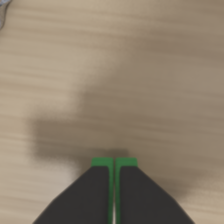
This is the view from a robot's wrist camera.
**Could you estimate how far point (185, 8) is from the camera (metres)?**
0.073 m

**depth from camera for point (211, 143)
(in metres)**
0.082 m

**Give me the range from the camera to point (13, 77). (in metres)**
0.084 m

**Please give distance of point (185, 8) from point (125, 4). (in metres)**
0.023 m

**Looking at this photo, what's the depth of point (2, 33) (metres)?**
0.081 m

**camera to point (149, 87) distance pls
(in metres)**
0.080 m

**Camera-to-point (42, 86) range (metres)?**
0.084 m

